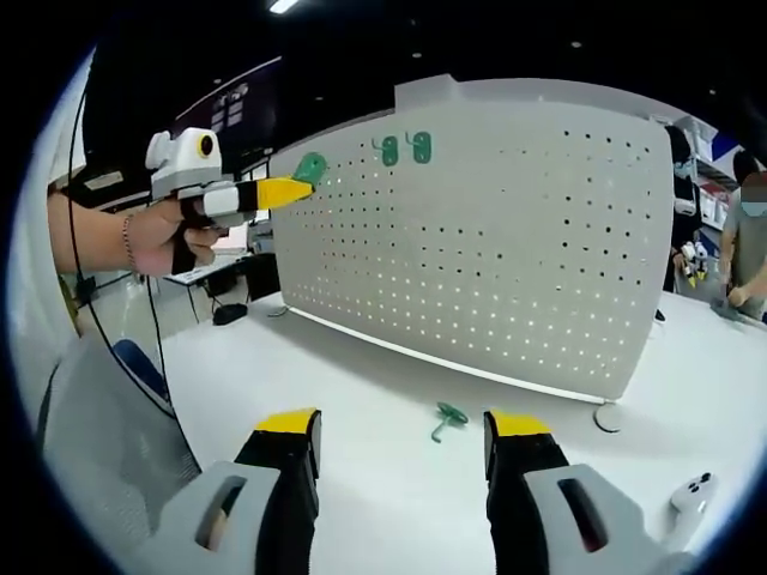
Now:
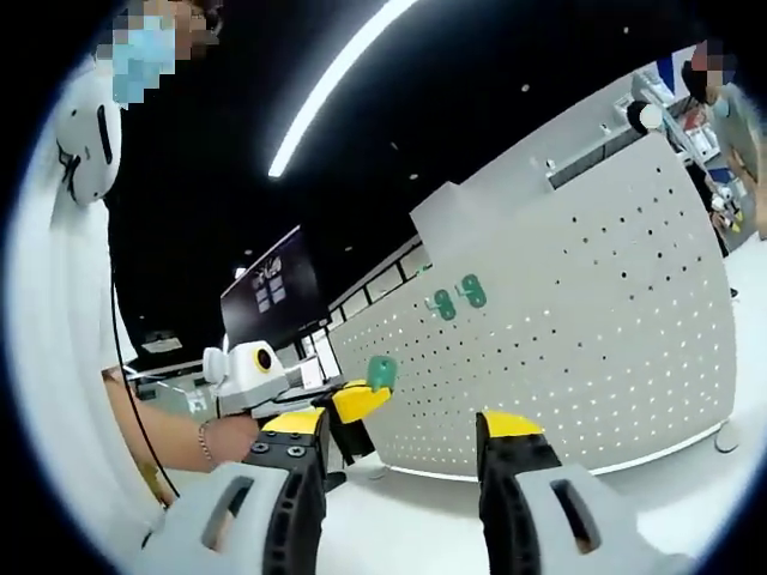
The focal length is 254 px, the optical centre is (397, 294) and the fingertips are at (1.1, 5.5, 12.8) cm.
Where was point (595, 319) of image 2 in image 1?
[523, 241]
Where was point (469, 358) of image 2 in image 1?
[394, 218]
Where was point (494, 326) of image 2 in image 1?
[428, 196]
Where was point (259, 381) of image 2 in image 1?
[195, 165]
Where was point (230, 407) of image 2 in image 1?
[160, 191]
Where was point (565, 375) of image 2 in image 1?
[475, 278]
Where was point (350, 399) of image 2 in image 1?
[272, 185]
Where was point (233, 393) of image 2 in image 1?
[167, 175]
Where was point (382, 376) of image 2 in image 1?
[309, 172]
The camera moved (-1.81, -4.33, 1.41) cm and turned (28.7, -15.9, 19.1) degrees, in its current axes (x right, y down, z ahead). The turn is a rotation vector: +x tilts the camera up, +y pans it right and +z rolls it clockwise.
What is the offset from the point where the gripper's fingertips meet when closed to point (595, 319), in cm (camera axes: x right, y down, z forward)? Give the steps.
In image 1: (523, 241)
Lens distortion: too large to triangulate
Depth by eye ≈ 21.5 cm
Right of the camera ≈ 21.5 cm
Down from the camera ≈ 2.7 cm
Offset = (right, down, depth) − fingertips = (21.5, 2.7, 21.5) − (1.1, 5.5, 12.8) = (20.4, -2.8, 8.7) cm
Between the fingers? no
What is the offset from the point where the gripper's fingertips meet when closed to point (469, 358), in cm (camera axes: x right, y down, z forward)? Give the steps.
In image 1: (394, 218)
Lens distortion: too large to triangulate
Depth by eye ≈ 33.8 cm
Right of the camera ≈ 10.0 cm
Down from the camera ≈ 9.0 cm
Offset = (right, down, depth) − fingertips = (10.0, 9.0, 33.8) − (1.1, 5.5, 12.8) = (8.9, 3.5, 21.0) cm
Between the fingers? no
